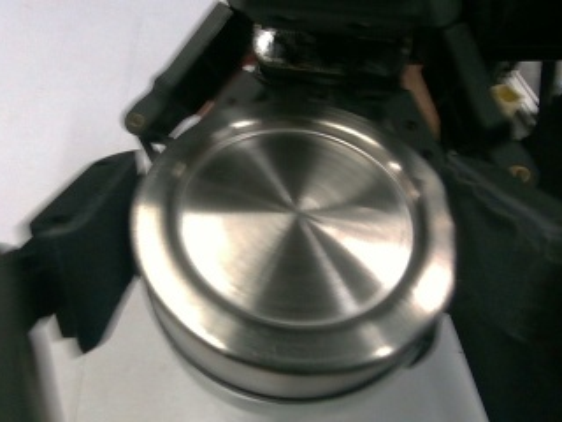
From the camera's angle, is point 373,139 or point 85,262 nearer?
point 85,262

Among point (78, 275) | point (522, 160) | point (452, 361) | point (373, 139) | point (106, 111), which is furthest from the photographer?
point (106, 111)

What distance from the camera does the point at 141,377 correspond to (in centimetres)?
19.0

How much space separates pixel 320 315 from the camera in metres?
0.074

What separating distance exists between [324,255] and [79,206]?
52 millimetres

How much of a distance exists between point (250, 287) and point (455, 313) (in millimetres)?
178

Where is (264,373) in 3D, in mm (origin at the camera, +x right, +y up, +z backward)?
(-3, -29, -68)

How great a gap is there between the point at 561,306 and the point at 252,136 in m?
0.074

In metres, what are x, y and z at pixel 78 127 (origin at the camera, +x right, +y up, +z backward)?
(-0.156, 0.064, -0.284)

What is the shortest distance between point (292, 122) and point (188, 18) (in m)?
0.336

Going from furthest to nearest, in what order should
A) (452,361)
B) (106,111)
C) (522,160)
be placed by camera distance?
1. (106,111)
2. (452,361)
3. (522,160)

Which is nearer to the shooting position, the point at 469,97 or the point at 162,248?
the point at 162,248

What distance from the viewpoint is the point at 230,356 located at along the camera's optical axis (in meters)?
0.068

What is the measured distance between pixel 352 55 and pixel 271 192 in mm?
58

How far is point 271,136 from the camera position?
97 mm

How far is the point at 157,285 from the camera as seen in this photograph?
75 millimetres

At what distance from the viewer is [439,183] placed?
92mm

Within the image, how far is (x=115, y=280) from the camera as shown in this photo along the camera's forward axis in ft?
0.273

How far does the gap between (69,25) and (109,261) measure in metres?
0.375

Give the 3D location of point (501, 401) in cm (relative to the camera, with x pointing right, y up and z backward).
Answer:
(10.8, -9.3, -18.9)

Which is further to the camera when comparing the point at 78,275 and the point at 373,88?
the point at 373,88

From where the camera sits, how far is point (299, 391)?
7.1 cm

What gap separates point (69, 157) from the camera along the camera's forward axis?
0.268 meters
